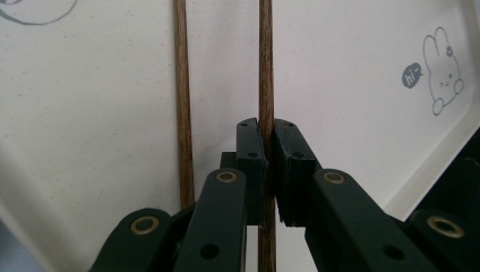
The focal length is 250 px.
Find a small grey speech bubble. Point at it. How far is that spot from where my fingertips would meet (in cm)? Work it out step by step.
Where the fingertips would meet: pixel (261, 140), depth ≈ 11.2 cm
Small grey speech bubble: pixel (413, 74), depth ≈ 21.1 cm
Ahead = object depth - fingertip depth = 21.1 - 11.2 = 9.9 cm
Right of the fingertips ≈ 14.0 cm
Down from the fingertips ≈ -5.5 cm
Straight-line distance = √(ahead² + right² + down²) = √(9.9² + 14.0² + (-5.5)²) = 18.0 cm
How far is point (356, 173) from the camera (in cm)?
17.7
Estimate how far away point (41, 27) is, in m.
0.092
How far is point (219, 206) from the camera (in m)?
0.062
